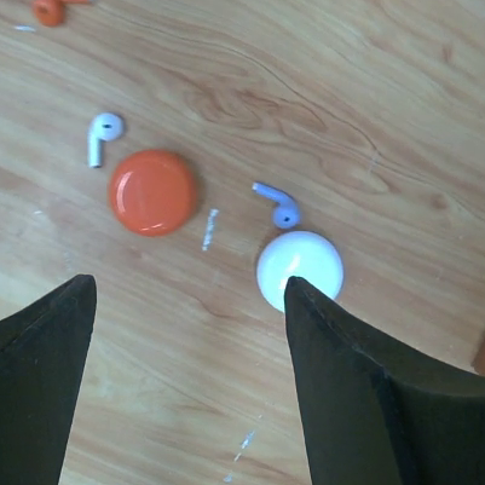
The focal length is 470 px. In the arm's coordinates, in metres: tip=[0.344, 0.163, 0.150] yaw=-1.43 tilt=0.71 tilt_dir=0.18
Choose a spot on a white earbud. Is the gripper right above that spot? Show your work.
White earbud: at (107, 127)
Where the gripper would land: (206, 224)
Error right in the picture ≈ -0.056 m
Error up in the picture ≈ 0.057 m
Picture right, in the arm's axes = (cos(yaw), sin(yaw)) = (cos(-1.43), sin(-1.43)) = (0.140, -0.990)
Picture up, in the arm's axes = (-sin(yaw), cos(yaw)) = (0.990, 0.140)
Move = error right · picture right + error up · picture up = -0.056 · (0.140, -0.990) + 0.057 · (0.990, 0.140) = (0.049, 0.063) m
Goal = tip + move = (0.344, 0.163) + (0.049, 0.063) = (0.393, 0.226) m
Length of the move = √(0.049² + 0.063²) = 0.080 m
Lined up (within 0.02 m)? 0.080 ≥ 0.02, so no
